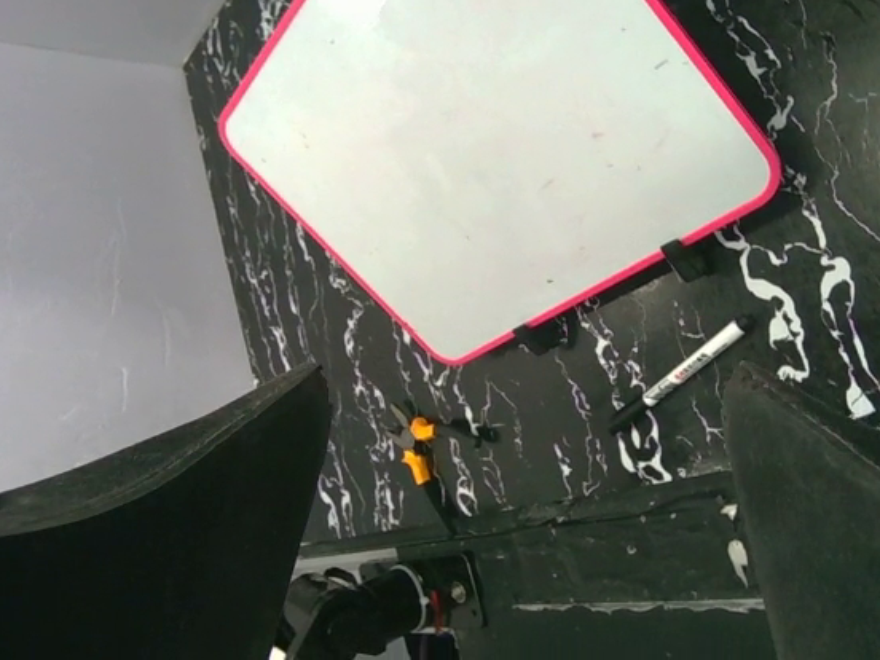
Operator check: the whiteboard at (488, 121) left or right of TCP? left
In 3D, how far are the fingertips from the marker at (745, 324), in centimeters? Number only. 32.4
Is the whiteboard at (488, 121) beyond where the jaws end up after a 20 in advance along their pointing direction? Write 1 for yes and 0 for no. 0
